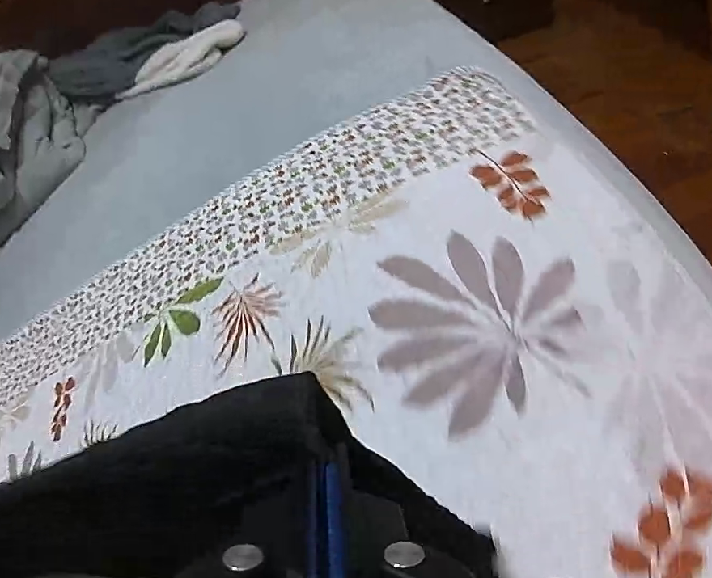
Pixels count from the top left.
Along the optical axis, pixel column 247, row 335 lies beyond pixel column 435, row 290 by 0.066 m.
In this photo, of pixel column 603, row 96 and pixel column 679, row 191, the more distant one is pixel column 603, row 96.
The blue-grey sheet located at column 239, row 104 lies at roughly 0.844 m from the camera.
The depth of pixel column 487, row 73 is 0.572 m.
The range from the camera to pixel column 345, row 135 is 0.611 m.
The segment joining pixel column 435, row 290 and the blue-grey sheet located at column 239, row 104 has a length of 0.621 m.
